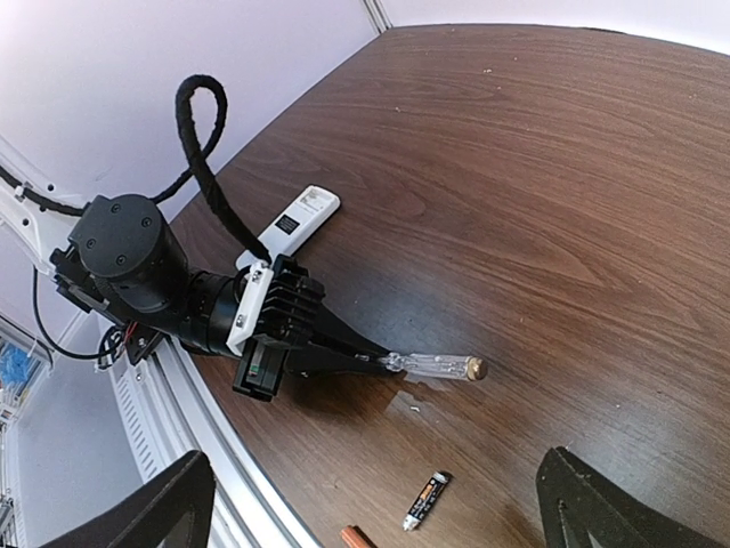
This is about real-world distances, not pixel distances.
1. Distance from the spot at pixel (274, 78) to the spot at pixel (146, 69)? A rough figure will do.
0.26 metres
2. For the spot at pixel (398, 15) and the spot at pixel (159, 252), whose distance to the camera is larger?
the spot at pixel (398, 15)
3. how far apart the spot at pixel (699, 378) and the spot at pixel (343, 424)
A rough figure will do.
0.25 metres
